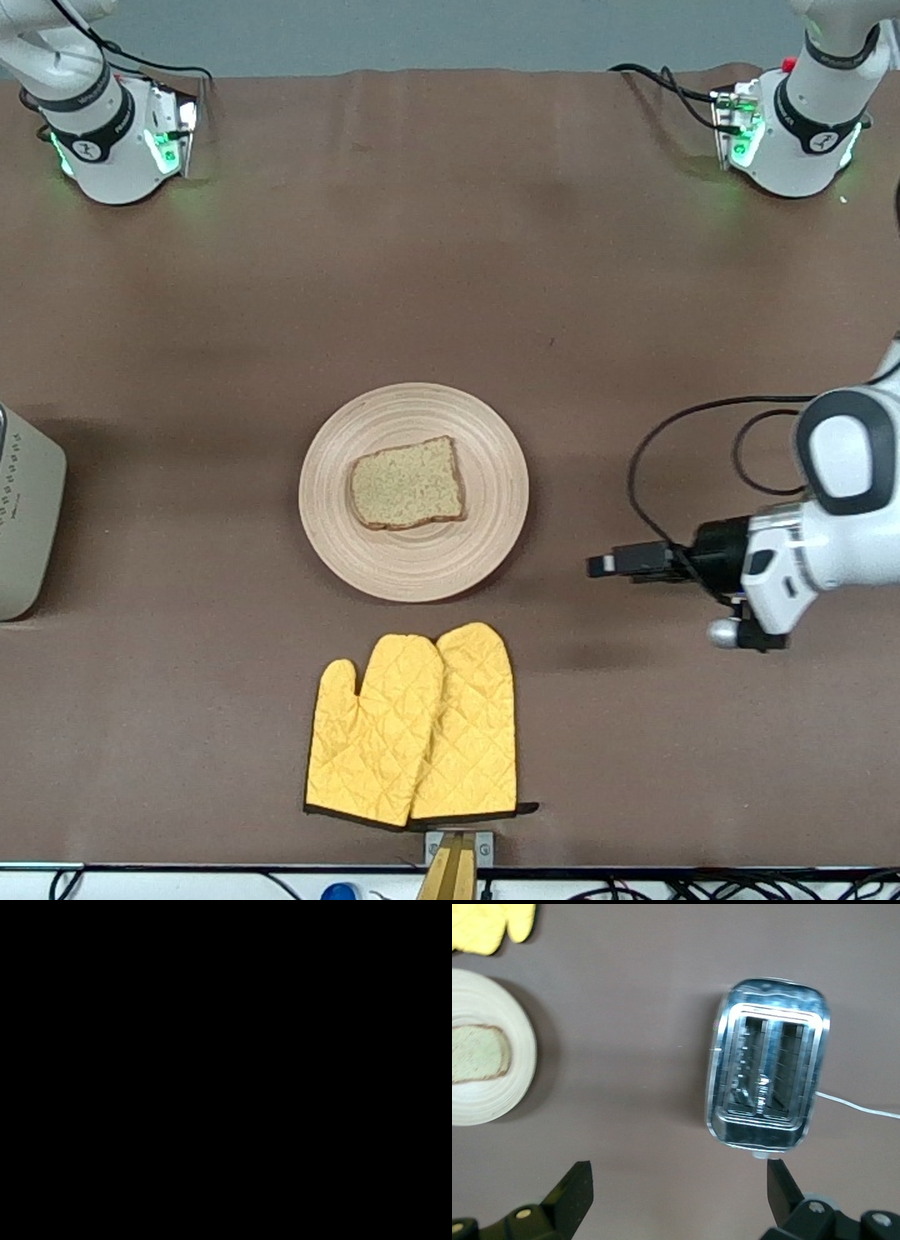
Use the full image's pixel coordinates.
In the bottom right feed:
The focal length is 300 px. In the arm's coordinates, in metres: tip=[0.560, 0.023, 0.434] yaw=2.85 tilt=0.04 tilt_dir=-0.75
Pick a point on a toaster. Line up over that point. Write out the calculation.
Toaster: pixel (770, 1071)
Going straight down, the gripper lands at: (699, 1065)
Error right in the picture ~ 0.105 m
Error up in the picture ~ 0.013 m (as if seen from straight overhead; perspective puts the point's pixel below the landing spot)
Picture right, in the arm's axes = (cos(yaw), sin(yaw)) = (cos(2.85), sin(2.85)) = (-0.958, 0.287)
Picture up, in the arm's axes = (-sin(yaw), cos(yaw)) = (-0.287, -0.958)
Move = error right * picture right + error up * picture up = 0.105 * (-0.958, 0.287) + 0.013 * (-0.287, -0.958) = (-0.104, 0.018) m
Target = tip + move = (0.560, 0.023) + (-0.104, 0.018) = (0.456, 0.041) m
Distance to move = sqrt((-0.104)**2 + 0.018**2) = 0.106 m
Lined up already (within 0.02 m)? 0.106 >= 0.02, so no
